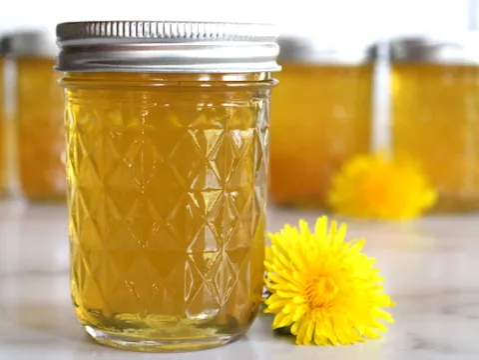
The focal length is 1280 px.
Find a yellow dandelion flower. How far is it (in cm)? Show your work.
Pixel: (323, 286)
Edges: (272, 234), (375, 338)
Span in pixels = sqrt((375 - 272)**2 + (338 - 234)**2) = 146 px
True span ~ 4.7 cm
Depth = focal length * true span / span in pixels = 1280 * 4.7 / 146 = 41.2 cm
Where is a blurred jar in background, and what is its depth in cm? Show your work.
Pixel: (317, 117)
Edges: (295, 205), (333, 47)
Span in pixels = sqrt((333 - 295)**2 + (205 - 47)**2) = 163 px
True span ~ 9.0 cm
Depth = focal length * true span / span in pixels = 1280 * 9.0 / 163 = 70.7 cm
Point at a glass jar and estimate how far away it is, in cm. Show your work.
Pixel: (168, 178)
Edges: (168, 22), (168, 349)
Span in pixels = 349 - 22 = 327 px
True span ~ 10.1 cm
Depth = focal length * true span / span in pixels = 1280 * 10.1 / 327 = 39.5 cm
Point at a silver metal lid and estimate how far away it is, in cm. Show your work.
Pixel: (166, 47)
Edges: (60, 47), (277, 47)
Span in pixels = 277 - 60 = 217 px
True span ~ 6.5 cm
Depth = focal length * true span / span in pixels = 1280 * 6.5 / 217 = 38.3 cm
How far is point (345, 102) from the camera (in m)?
0.709
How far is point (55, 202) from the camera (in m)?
0.723
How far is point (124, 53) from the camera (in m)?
0.383
